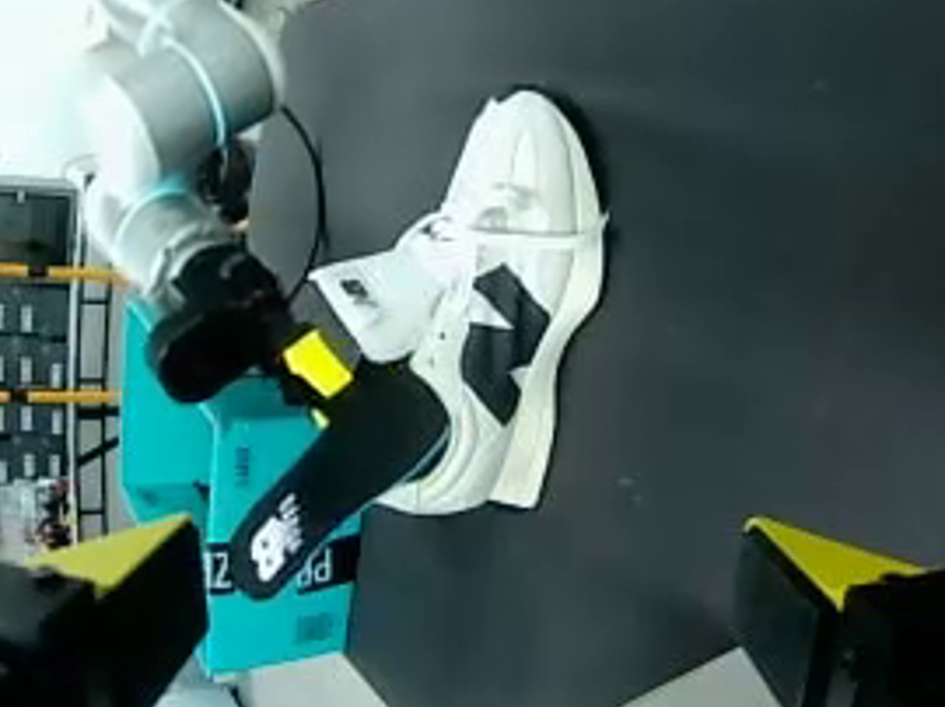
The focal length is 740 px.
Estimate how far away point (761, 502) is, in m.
0.361
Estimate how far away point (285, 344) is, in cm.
49.1
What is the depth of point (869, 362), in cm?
31.9
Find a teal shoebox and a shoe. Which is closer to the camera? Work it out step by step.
Teal shoebox: pixel (169, 432), depth: about 95.1 cm
Shoe: pixel (488, 288), depth: about 44.6 cm
Comparison: 44.6 < 95.1
Closer to the camera: shoe
